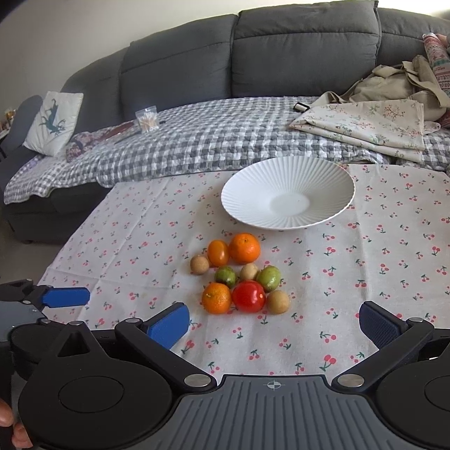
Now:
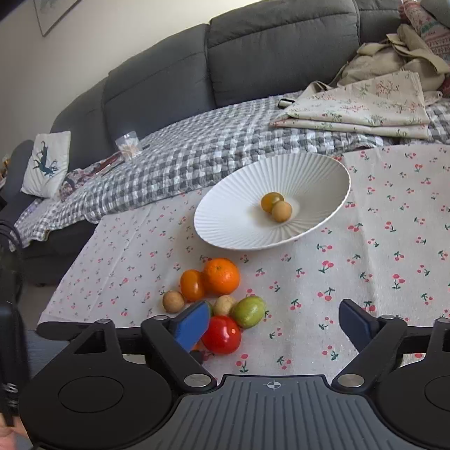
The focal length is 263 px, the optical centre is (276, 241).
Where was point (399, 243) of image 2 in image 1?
[387, 242]
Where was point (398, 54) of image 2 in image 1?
[409, 82]
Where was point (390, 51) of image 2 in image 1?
[402, 77]
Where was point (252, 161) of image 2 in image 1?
[270, 155]
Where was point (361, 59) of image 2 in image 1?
[374, 79]
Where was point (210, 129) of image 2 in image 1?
[229, 118]
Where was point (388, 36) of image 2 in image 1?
[404, 63]
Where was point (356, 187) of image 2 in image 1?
[356, 193]
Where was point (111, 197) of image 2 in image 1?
[128, 165]
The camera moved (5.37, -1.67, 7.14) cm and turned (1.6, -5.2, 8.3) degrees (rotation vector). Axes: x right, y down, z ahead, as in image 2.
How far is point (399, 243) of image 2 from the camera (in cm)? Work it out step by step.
Match in image 1: (387, 242)
Lens distortion: too large to triangulate
Depth by eye ~ 26.6 cm
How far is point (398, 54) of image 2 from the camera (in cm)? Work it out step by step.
Match in image 1: (409, 82)
Lens distortion: too large to triangulate
Depth by eye ~ 50.6 cm
